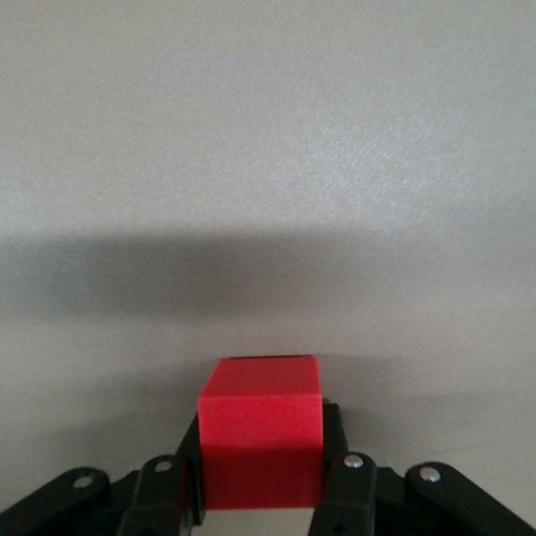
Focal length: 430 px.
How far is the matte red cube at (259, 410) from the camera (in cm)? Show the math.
Physical size ≈ 4.5 cm
Endpoints: (258, 357), (262, 507)
Size in pixels = √((262 - 258)² + (507 - 357)²) = 150 px
Depth = focal length · physical size / size in pixels = 430 · 4.5 / 150 = 12.9 cm
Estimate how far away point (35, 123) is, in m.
0.14
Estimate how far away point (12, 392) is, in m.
0.15
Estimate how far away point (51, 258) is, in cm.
14.8
